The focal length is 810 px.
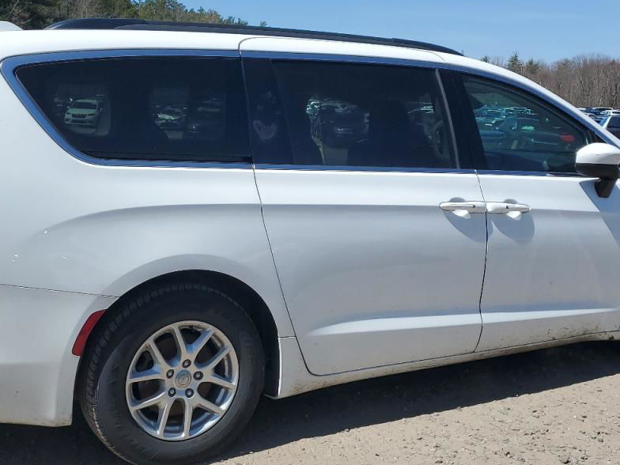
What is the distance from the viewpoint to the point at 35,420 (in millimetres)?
3232

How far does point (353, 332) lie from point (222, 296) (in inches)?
28.7

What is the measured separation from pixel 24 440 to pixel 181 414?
2.75 ft

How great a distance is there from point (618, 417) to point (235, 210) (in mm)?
2411

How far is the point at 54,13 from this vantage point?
73.9 m

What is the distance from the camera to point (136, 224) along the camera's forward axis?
10.8 ft

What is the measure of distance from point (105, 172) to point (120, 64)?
500 mm

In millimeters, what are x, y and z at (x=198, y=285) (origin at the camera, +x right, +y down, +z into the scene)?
(-477, 226, 3460)

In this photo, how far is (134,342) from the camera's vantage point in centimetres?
330

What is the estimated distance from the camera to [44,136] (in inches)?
125

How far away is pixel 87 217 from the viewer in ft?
10.5

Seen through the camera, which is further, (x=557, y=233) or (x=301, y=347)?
(x=557, y=233)

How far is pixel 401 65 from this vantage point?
429 cm

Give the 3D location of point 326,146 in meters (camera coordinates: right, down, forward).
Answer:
(0.07, -0.41, 3.91)

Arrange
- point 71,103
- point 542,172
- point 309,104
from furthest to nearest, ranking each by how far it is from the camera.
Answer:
1. point 542,172
2. point 309,104
3. point 71,103

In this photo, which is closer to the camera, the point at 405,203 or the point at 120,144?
the point at 120,144

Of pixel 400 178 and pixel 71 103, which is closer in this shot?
pixel 71 103

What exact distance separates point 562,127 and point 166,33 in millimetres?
2433

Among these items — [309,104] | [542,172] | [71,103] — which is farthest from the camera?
[542,172]

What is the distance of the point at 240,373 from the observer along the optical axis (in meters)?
3.61

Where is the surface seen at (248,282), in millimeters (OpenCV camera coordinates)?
(-269, 220, 3545)

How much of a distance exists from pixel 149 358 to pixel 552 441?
204 centimetres

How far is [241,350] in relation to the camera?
141 inches
